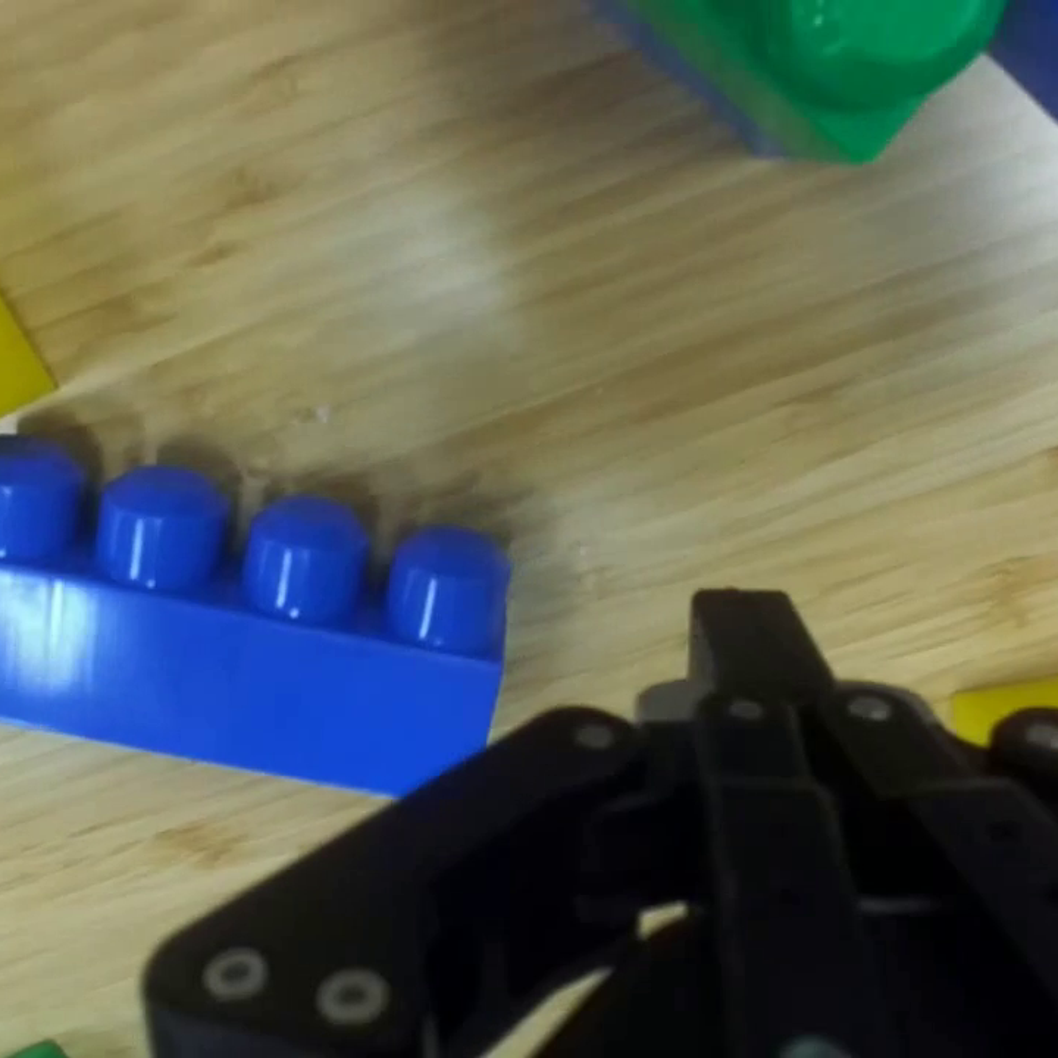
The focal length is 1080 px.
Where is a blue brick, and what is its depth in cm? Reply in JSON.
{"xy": [96, 629], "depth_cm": 22.8}
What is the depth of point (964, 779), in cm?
10.7
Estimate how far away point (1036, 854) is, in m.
0.09
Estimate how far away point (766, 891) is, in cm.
8.8
